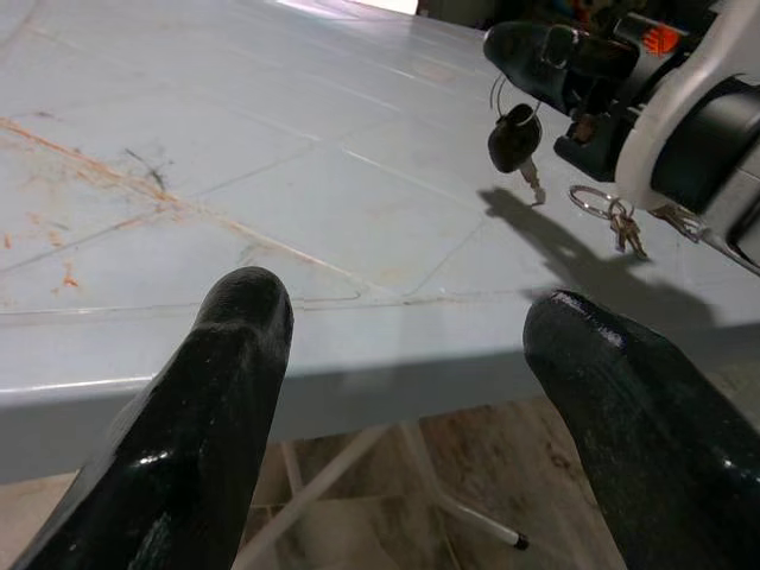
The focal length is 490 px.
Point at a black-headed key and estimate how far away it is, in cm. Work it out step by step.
Pixel: (515, 139)
Opposite edges: (489, 155), (532, 153)
Size in the image = √((532 − 489)² + (155 − 153)²) = 43 px
Actual size ≈ 2.3 cm
Distance = focal length × actual size ÷ size in the image = 490 × 2.3 ÷ 43 = 26.2 cm
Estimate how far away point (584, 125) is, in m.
0.21
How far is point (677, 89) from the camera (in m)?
0.17
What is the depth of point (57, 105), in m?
0.27
